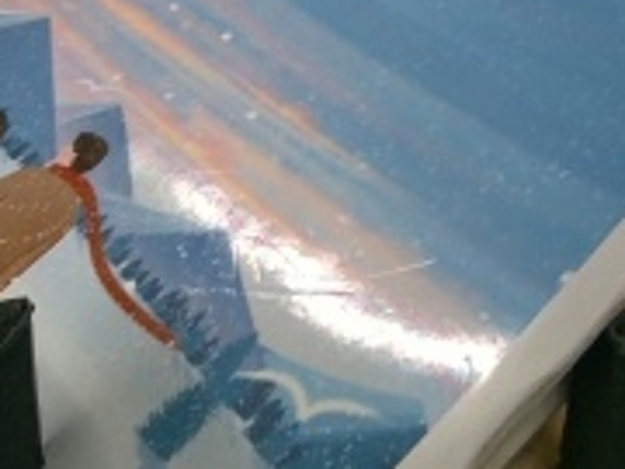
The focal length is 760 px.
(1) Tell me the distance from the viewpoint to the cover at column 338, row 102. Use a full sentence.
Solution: The range from the camera to the cover at column 338, row 102 is 0.126 metres.
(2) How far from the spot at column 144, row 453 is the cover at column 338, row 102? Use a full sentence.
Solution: The 3D distance between the cover at column 338, row 102 and the spot at column 144, row 453 comes to 0.064 metres.
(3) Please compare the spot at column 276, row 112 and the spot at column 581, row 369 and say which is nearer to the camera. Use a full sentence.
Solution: Looking at the spot at column 276, row 112 and the spot at column 581, row 369, what sits nearer the lens is the spot at column 581, row 369.
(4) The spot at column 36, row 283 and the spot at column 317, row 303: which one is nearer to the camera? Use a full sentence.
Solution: Of the spot at column 36, row 283 and the spot at column 317, row 303, the shallower in depth is the spot at column 317, row 303.
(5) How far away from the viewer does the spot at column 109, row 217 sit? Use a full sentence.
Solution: Looking through the camera, the spot at column 109, row 217 is about 0.121 metres away.
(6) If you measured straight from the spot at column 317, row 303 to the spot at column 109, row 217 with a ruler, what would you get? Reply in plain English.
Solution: Straight-line distance, the spot at column 317, row 303 to the spot at column 109, row 217: 0.043 metres.
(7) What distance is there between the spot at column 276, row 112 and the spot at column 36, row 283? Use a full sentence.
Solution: The straight-line distance between the spot at column 276, row 112 and the spot at column 36, row 283 is 0.048 metres.
